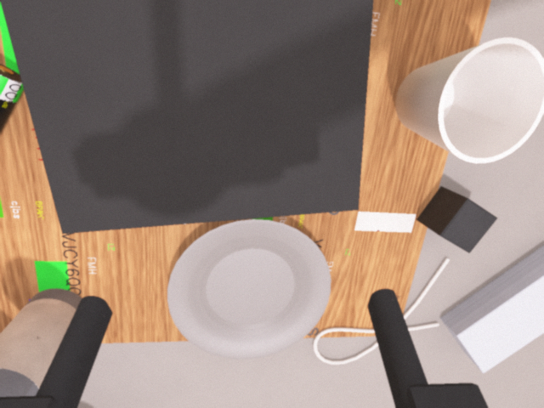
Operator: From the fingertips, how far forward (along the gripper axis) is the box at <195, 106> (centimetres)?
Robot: 11.9 cm
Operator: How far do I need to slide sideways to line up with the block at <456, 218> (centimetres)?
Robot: Right: 17.3 cm
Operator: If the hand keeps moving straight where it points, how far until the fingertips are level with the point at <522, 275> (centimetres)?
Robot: 13.7 cm
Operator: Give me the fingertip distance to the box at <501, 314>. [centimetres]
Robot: 34.1 cm
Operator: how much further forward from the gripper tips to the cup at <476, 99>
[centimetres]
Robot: 17.8 cm
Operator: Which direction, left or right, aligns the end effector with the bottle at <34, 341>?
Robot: Left
